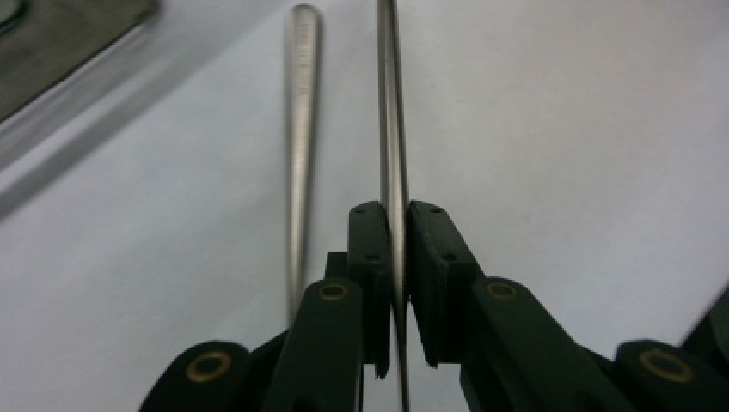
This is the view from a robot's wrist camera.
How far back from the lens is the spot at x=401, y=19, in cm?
approx. 15.4 centimeters

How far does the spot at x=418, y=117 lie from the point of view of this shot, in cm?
approx. 15.1 centimeters

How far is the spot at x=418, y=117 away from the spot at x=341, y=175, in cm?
approx. 4.0 centimeters

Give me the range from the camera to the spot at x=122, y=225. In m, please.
approx. 0.127 meters

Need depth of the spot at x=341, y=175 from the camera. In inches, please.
approx. 5.6 inches

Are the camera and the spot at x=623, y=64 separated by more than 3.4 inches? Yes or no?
yes

